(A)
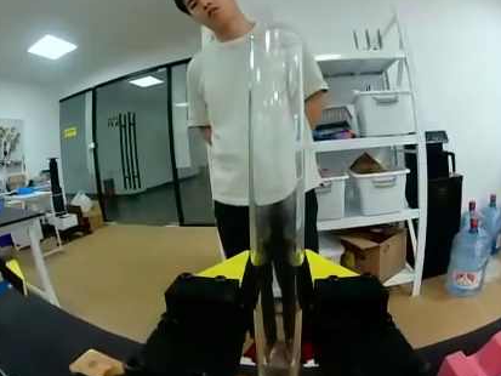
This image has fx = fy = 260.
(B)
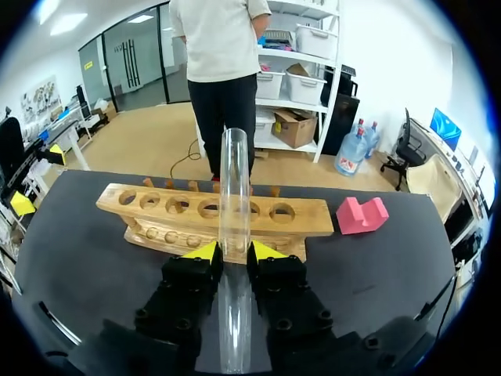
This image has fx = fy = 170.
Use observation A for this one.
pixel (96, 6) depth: 2.1 m
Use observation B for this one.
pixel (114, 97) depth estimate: 2.7 m
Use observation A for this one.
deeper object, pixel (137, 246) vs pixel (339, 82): pixel (137, 246)
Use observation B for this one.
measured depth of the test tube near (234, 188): 0.1 m
